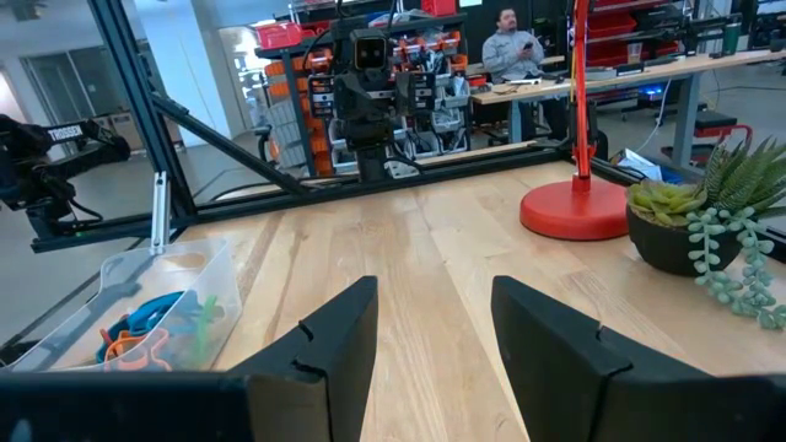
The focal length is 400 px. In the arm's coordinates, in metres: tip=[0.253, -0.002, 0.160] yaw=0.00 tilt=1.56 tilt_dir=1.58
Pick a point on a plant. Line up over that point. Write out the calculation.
Plant: pixel (743, 184)
Where the gripper would land: below the image
Offset right in the image ≈ 0.269 m
Offset up in the image ≈ 0.221 m
Image right, in the arm's axes = (cos(yaw), sin(yaw)) = (cos(0.00), sin(0.00)) = (1.000, 0.000)
Image up, in the arm's axes = (-sin(yaw), cos(yaw)) = (0.000, 1.000)
Move = offset right * image right + offset up * image up = 0.269 * (1.000, 0.000) + 0.221 * (0.000, 1.000) = (0.269, 0.221) m
Target = tip + move = (0.253, -0.002) + (0.269, 0.221) = (0.522, 0.219) m
Distance to move = sqrt(0.269^2 + 0.221^2) = 0.348 m
Lined up already (within 0.02 m)? 0.348 >= 0.02, so no
